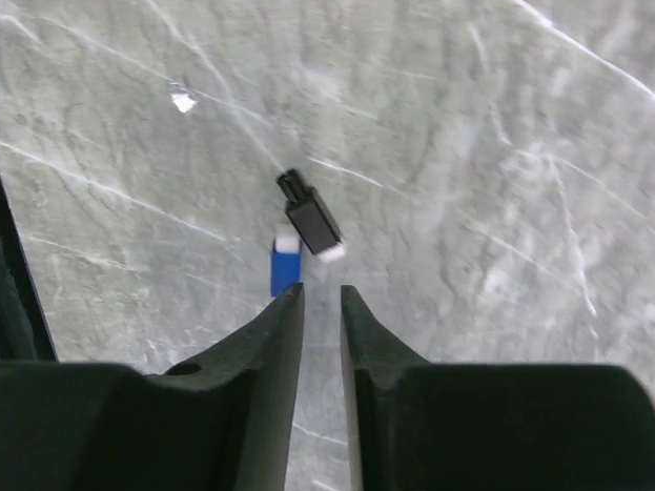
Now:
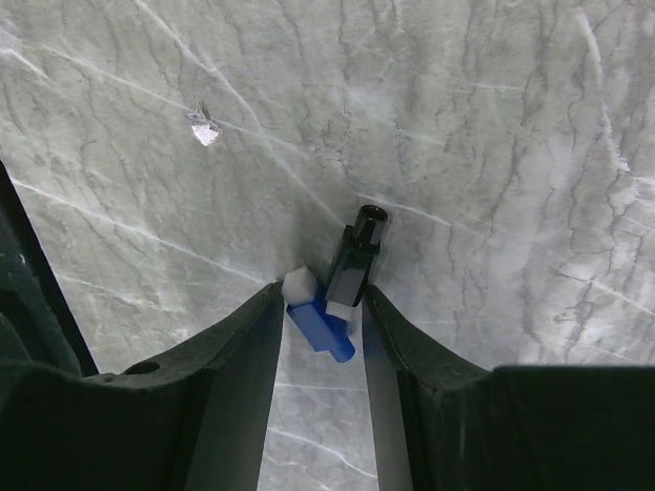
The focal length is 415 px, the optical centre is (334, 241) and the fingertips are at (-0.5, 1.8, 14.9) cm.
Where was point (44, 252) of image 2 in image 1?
[12, 211]
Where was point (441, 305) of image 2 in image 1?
[376, 258]
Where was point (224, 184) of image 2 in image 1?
[196, 147]
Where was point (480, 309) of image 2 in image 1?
[407, 261]
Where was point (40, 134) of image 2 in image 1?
[26, 94]
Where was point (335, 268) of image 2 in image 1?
[297, 226]
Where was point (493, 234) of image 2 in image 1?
[416, 195]
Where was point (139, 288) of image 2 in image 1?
[106, 247]
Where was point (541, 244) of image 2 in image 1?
[452, 203]
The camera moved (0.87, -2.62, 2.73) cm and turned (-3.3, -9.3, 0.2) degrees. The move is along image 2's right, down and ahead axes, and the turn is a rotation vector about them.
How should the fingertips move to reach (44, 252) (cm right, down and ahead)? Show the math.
Same point in image 1: (12, 211)
Lens distortion: small
With the camera's turn undone = (12, 211) rotated by (3.3, 9.3, -0.2) degrees = (107, 192)
Shift in x = 107 - 44 = 63 px
Pixels from centre = 107 - 334 = -227 px
Depth = (focal length · move right - pixels from centre · move ahead) / shift = (415 · 0.87 - (-227) · 2.73) / 63 = (361.05 - (-619.71)) / 63 = 980.76 / 63 = 15.6 cm
Right of the camera ≈ -11.1 cm
Down from the camera ≈ 0.4 cm
From the fingertips = (right, down, depth) - fingertips = (-11.1, 0.4, 15.6) - (-0.5, 1.8, 14.9) = (-10.6, -1.4, 0.7) cm
Between the fingers? no
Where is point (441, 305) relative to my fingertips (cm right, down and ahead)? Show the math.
Same point in image 1: (376, 258)
Lens distortion: small
With the camera's turn undone = (376, 258) rotated by (3.3, 9.3, -0.2) degrees = (446, 234)
Shift in y = 234 - 305 = -71 px
Pixels from centre = 234 - 241 = -7 px
Depth = (focal length · move down - pixels from centre · move ahead) / shift = (415 · (-2.62) - (-7) · 2.73) / (-71) = (-1087.3 - (-19.11)) / (-71) = -1068.19 / (-71) = 15.0 cm
Right of the camera = (x - centre x) · depth / focal length = (441 - 334) · 15.0 / 415 = 3.9 cm
Down from the camera = (y - centre y) · depth / focal length = (305 - 241) · 15.0 / 415 = 2.3 cm
From the fingertips = (right, down, depth) - fingertips = (3.9, 2.3, 15.0) - (-0.5, 1.8, 14.9) = (4.4, 0.5, 0.1) cm
Between the fingers? maybe
